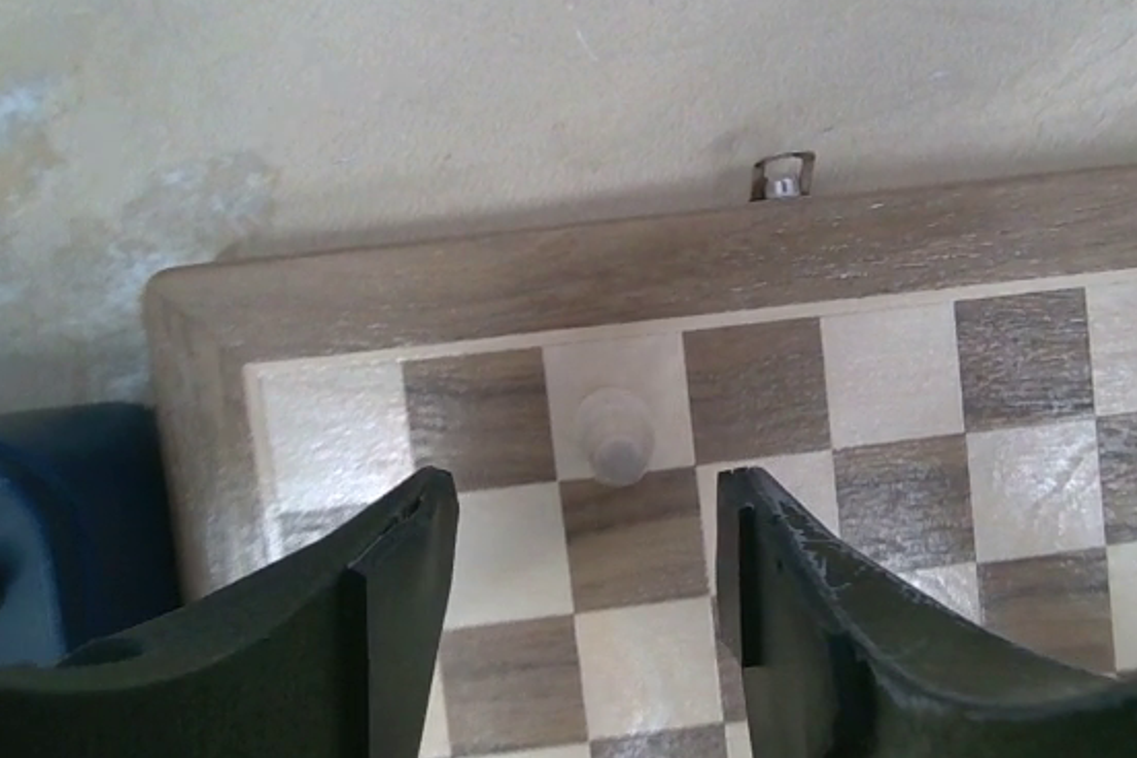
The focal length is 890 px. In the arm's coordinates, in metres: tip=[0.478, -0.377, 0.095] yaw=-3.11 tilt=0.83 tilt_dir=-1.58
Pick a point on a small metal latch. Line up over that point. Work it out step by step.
Small metal latch: at (785, 169)
Where the gripper would land: (597, 453)
Gap right in the image ≈ 0.043 m
Gap up in the image ≈ 0.064 m
Image right, in the arm's axes = (cos(yaw), sin(yaw)) = (cos(-3.11), sin(-3.11)) = (-1.000, -0.032)
Image up, in the arm's axes = (-sin(yaw), cos(yaw)) = (0.032, -1.000)
Move = gap right × image right + gap up × image up = 0.043 × (-1.000, -0.032) + 0.064 × (0.032, -1.000) = (-0.041, -0.065) m
Goal = tip + move = (0.478, -0.377) + (-0.041, -0.065) = (0.437, -0.442) m
Length of the move = √((-0.041)² + (-0.065)²) = 0.077 m
Already lined up (within 0.02 m)? 0.077 ≥ 0.02, so no
